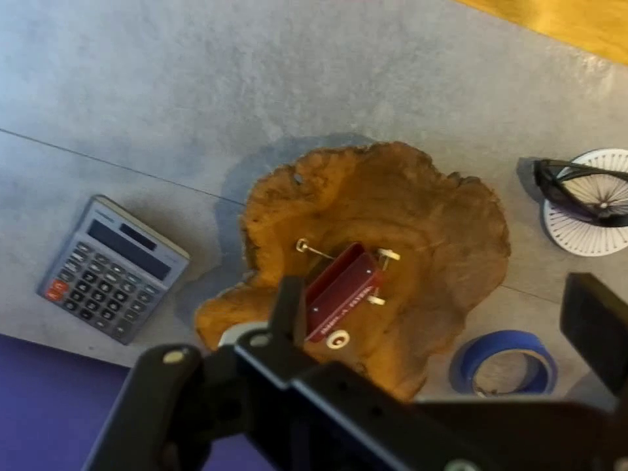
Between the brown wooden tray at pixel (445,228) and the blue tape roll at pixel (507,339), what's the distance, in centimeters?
approximately 15.3 cm
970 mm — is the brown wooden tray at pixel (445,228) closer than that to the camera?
yep
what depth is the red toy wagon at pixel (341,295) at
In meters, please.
approximately 0.432 m
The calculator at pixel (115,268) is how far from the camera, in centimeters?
approximately 47.1 cm
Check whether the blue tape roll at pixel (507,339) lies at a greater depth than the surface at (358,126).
yep
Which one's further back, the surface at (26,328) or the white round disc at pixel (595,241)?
the surface at (26,328)
